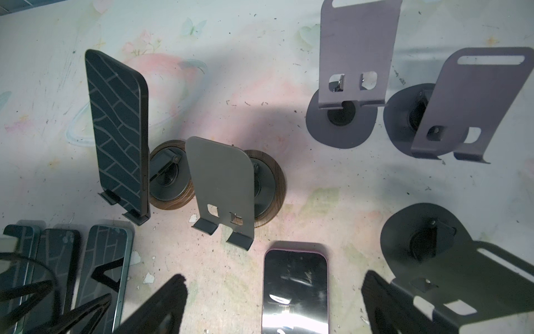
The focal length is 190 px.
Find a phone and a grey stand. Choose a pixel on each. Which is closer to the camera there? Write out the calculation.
Phone: pixel (295, 270), depth ≈ 20.9 cm
Grey stand: pixel (356, 48), depth ≈ 15.9 cm
Comparison: 15.9 < 20.9
Closer: grey stand
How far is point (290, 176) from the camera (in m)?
0.24
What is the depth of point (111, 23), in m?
0.36
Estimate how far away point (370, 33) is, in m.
0.15
